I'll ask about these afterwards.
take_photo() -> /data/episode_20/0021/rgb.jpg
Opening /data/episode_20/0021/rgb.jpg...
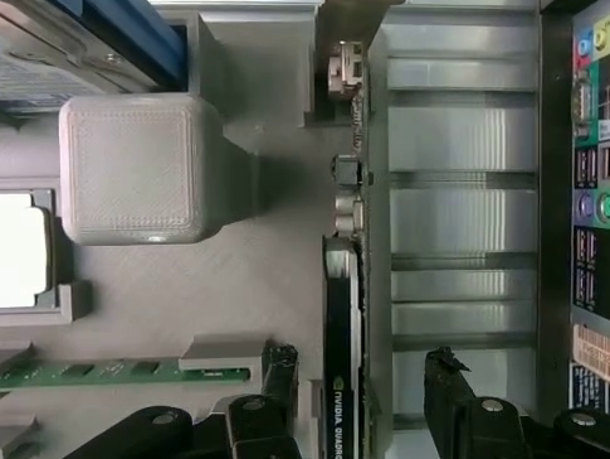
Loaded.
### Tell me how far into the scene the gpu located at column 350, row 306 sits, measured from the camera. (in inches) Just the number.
6.2

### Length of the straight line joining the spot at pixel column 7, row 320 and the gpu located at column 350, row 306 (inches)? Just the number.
6.5

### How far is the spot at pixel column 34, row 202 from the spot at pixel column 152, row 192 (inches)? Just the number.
6.3

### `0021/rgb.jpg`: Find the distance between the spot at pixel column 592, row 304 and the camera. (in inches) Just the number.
8.0

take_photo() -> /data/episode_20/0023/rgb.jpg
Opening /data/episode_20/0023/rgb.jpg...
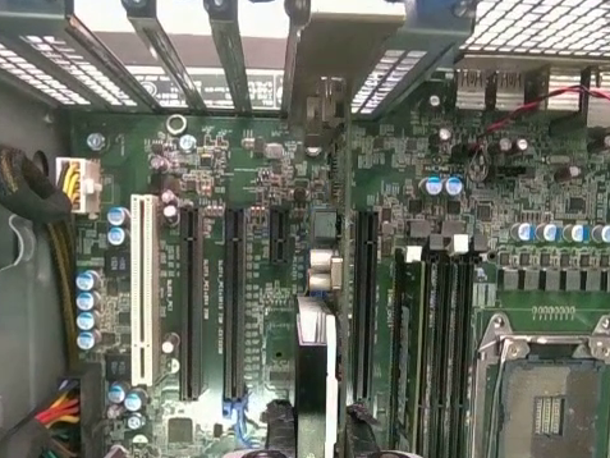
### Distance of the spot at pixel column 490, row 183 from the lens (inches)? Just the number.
9.6

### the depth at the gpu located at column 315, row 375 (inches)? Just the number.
5.1

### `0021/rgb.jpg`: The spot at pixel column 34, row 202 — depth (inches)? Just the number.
8.9

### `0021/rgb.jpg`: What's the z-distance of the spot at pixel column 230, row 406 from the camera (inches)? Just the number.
4.1

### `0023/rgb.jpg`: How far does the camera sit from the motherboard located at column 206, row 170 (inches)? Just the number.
9.3

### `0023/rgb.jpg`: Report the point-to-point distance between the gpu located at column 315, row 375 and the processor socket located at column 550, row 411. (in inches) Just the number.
7.0

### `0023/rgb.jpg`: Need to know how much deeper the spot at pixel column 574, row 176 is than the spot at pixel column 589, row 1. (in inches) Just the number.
3.2

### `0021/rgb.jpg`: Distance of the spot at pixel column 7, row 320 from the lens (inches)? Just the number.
9.1

